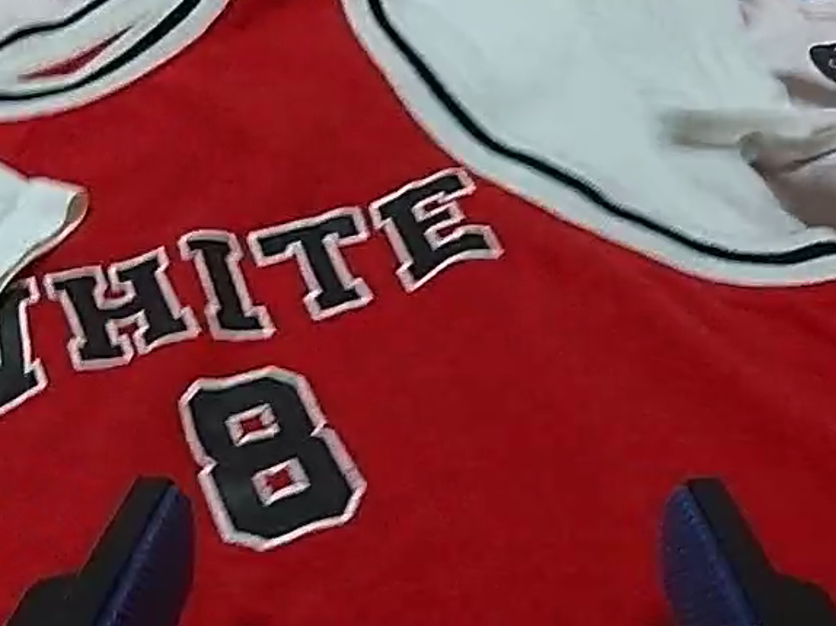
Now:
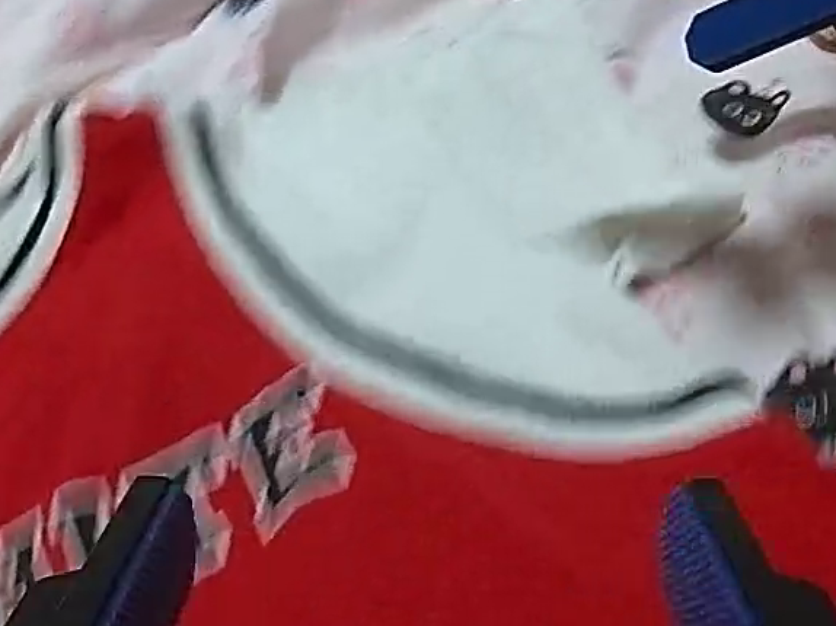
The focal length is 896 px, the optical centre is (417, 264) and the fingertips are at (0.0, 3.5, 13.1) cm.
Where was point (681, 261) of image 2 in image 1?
[792, 161]
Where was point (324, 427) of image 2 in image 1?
[470, 221]
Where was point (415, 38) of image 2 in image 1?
out of view
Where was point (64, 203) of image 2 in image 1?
out of view
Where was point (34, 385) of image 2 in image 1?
[171, 136]
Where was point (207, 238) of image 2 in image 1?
[368, 40]
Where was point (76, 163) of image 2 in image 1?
out of view
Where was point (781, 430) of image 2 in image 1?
out of view
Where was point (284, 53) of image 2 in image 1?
out of view
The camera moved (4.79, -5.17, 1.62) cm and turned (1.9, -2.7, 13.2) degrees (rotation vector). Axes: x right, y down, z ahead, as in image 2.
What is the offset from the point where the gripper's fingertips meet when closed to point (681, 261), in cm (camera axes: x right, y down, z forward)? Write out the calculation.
Match in image 1: (792, 161)
Lens distortion: too large to triangulate
Depth by eye ~ 24.6 cm
Right of the camera ~ 7.5 cm
Down from the camera ~ -0.1 cm
From the fingertips = (right, down, depth) - fingertips = (7.5, -0.1, 24.6) - (0.0, 3.5, 13.1) = (7.5, -3.6, 11.5) cm
Between the fingers? no
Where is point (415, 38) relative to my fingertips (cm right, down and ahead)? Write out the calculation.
Match in image 1: out of view, so can't triangulate
Depth by eye ~ 36.2 cm
Right of the camera ~ -0.1 cm
Down from the camera ~ -9.3 cm
From the fingertips = (right, down, depth) - fingertips = (-0.1, -9.3, 36.2) - (0.0, 3.5, 13.1) = (-0.1, -12.8, 23.1) cm
Between the fingers? no
